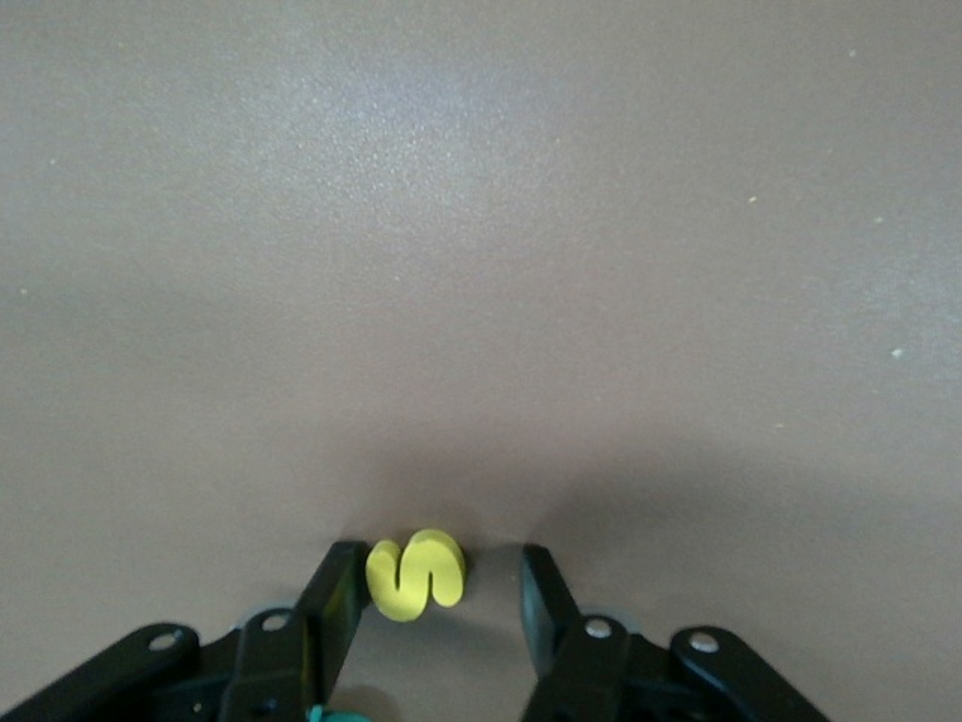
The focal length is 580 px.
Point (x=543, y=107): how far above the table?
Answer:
0.000 meters
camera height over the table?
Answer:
0.152 meters
